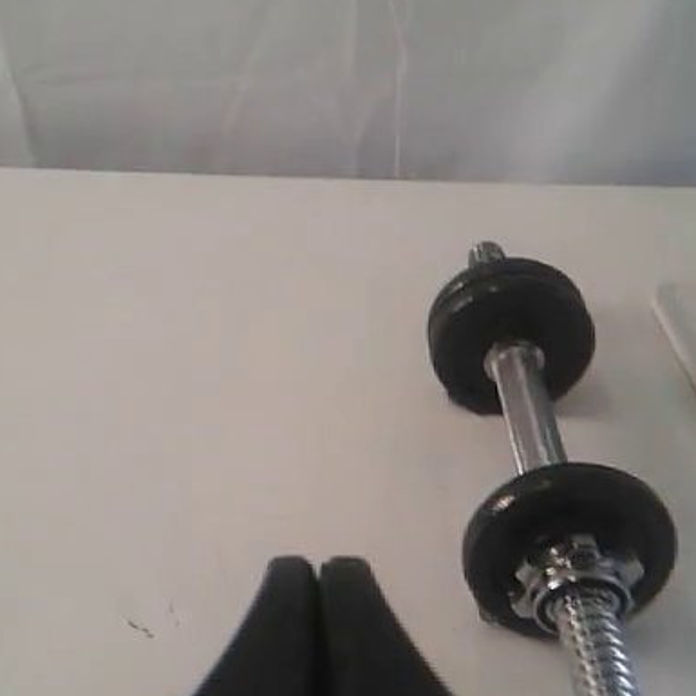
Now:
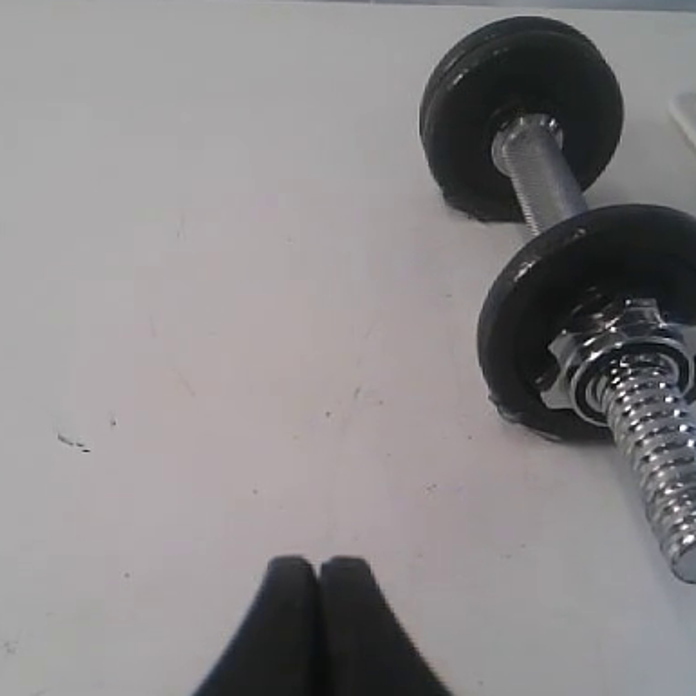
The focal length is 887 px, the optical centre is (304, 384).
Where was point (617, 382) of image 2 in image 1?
[569, 607]
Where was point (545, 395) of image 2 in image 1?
[514, 606]
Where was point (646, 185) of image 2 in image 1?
[623, 379]
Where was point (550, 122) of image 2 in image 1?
[532, 348]
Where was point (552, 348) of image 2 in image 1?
[518, 575]
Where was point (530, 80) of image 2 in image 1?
[518, 312]
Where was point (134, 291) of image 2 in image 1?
[186, 483]
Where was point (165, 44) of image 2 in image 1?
[216, 228]
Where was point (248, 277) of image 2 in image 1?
[280, 469]
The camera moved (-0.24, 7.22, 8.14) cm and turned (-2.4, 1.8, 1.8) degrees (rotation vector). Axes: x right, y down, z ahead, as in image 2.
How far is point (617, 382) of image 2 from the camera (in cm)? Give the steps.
Match in image 1: (569, 607)
Lens distortion: small
Corrected for the turn = (569, 607) rotated by (2.4, -1.8, -1.8) degrees = (543, 558)
Parallax in y = 558 - 382 = 176 px
Pixels from centre = 558 - 384 = 174 px
Depth = (focal length × move down - pixels from centre × move ahead) / parallax = (887 × 7.22 - 174 × 8.14) / 176 = (6404.14 - 1416.36) / 176 = 4987.78 / 176 = 28.3 cm
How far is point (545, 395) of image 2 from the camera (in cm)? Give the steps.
Match in image 1: (514, 606)
Lens distortion: small
Corrected for the turn = (514, 606) rotated by (2.4, -1.8, -1.8) degrees = (489, 559)
Parallax in y = 559 - 395 = 164 px
Pixels from centre = 559 - 384 = 175 px
Depth = (focal length × move down - pixels from centre × move ahead) / parallax = (887 × 7.22 - 175 × 8.14) / 164 = (6404.14 - 1424.5) / 164 = 4979.64 / 164 = 30.4 cm
